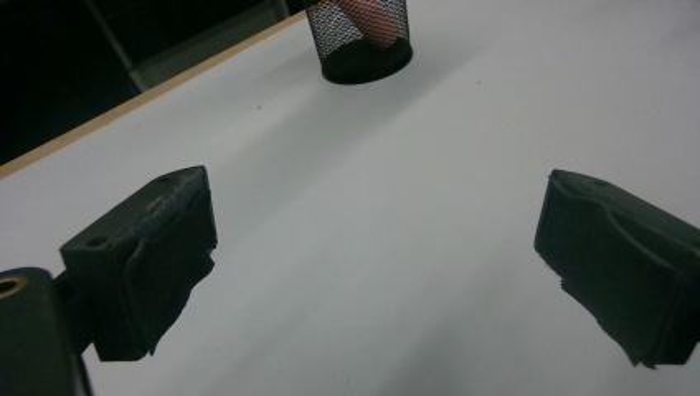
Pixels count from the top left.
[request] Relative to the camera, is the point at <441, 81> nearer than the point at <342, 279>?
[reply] No.
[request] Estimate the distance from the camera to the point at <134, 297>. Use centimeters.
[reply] Maybe 6.6 centimetres.
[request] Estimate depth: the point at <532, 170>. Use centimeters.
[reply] About 18.9 centimetres.
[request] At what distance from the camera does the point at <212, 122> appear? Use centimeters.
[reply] Around 31.0 centimetres.
